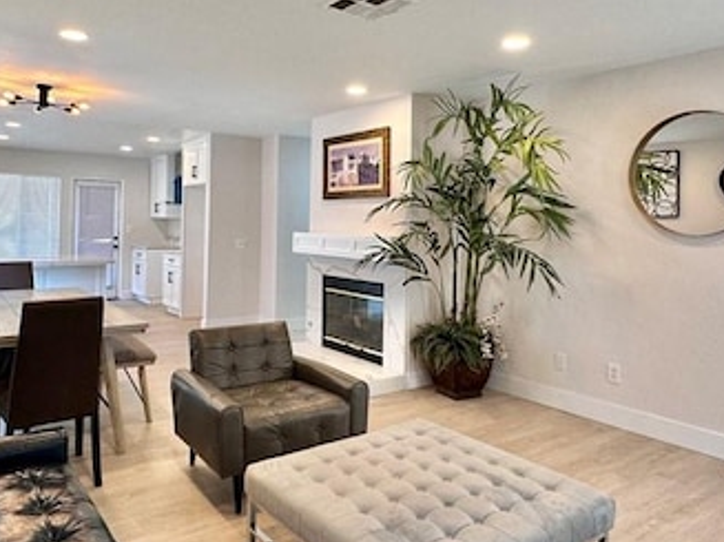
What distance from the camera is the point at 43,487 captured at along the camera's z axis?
192 cm

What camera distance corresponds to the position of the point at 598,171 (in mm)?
4059

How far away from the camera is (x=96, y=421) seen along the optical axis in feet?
9.43

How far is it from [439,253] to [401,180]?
0.70 m

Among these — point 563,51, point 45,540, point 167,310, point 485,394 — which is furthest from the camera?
point 167,310

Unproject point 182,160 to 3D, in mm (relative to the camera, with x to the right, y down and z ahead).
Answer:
(-2761, -1719, 8058)

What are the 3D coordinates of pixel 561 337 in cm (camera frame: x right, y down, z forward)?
(149, 47, 438)

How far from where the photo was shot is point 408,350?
4.75 metres

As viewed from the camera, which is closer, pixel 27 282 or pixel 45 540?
pixel 45 540

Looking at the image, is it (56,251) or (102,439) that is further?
(56,251)

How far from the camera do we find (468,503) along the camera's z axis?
1.95 meters

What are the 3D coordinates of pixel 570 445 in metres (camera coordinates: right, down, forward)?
(1.28, 1.06, 3.68)

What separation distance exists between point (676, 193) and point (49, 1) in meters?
3.87

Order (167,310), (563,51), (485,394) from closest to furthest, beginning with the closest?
(563,51), (485,394), (167,310)

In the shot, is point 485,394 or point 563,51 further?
point 485,394

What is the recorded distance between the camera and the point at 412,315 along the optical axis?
476 centimetres

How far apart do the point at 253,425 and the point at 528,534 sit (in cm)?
132

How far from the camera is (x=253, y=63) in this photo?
3.61m

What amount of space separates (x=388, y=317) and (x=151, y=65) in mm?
2771

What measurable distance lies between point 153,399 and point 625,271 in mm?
3594

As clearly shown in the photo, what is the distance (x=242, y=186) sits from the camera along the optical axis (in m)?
7.01

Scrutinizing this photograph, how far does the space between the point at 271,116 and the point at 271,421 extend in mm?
3728

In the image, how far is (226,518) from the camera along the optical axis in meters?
2.66
